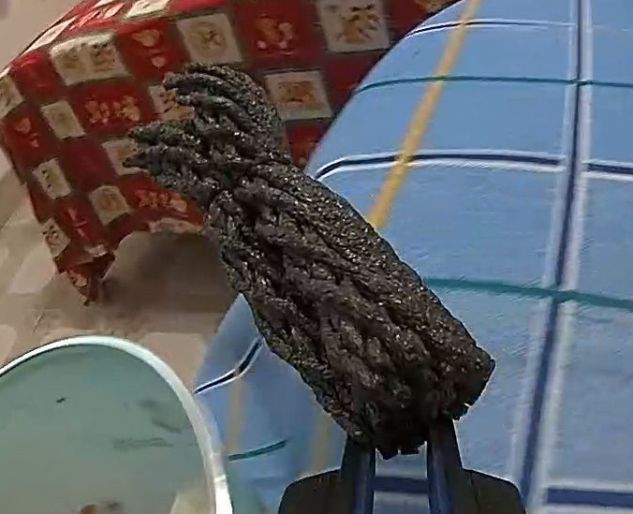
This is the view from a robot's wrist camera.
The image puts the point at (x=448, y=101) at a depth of 29.6cm.
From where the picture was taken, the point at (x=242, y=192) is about 13.5cm away.
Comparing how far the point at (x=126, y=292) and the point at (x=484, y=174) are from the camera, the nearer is the point at (x=484, y=174).
